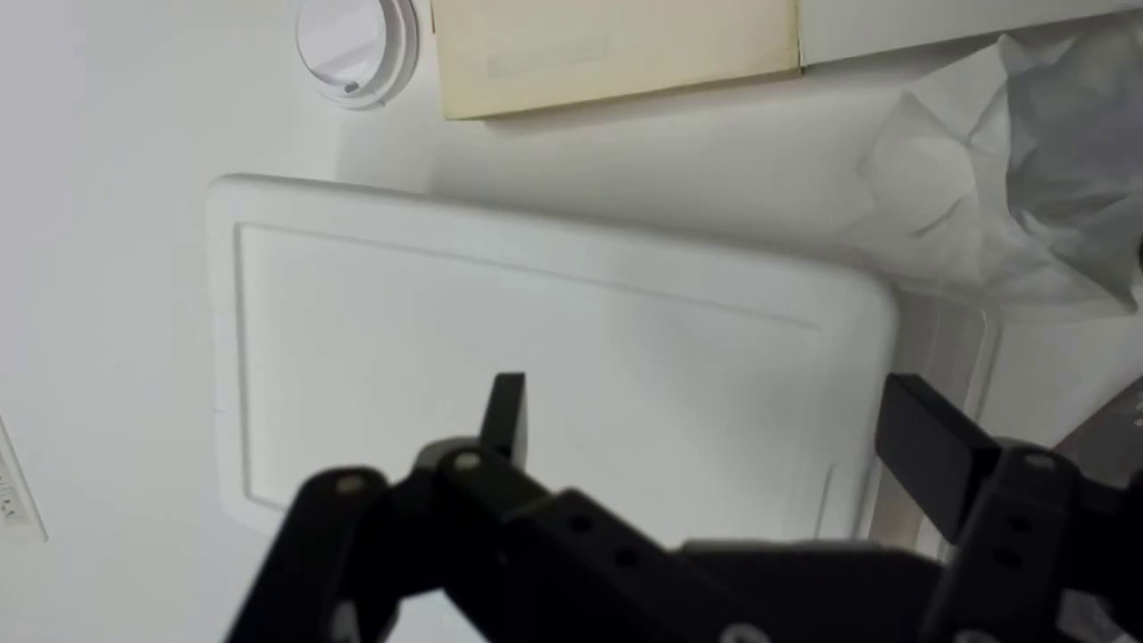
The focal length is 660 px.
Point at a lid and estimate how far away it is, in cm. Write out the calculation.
Position in the image: (354, 32)
Edges: (299, 54), (417, 54)
Size in the image = 417 - 299 = 118 px
True size ≈ 7.6 cm
Depth = focal length · true size / size in the image = 660 · 7.6 / 118 = 42.5 cm
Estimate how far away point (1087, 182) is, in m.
0.242
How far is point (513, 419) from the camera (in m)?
0.134
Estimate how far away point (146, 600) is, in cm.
61.7
